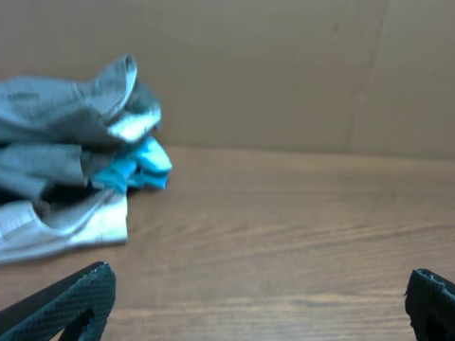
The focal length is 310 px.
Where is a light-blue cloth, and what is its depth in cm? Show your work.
Position in the image: (138, 170)
Opposite edges: (113, 189), (166, 154)
Span in pixels = √((166 − 113)² + (189 − 154)²) = 64 px
Physical span ≈ 9.1 cm
Distance = focal length × physical span / span in pixels = 310 × 9.1 / 64 = 44.1 cm
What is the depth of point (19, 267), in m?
0.313
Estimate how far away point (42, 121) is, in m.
0.278
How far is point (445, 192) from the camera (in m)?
0.615
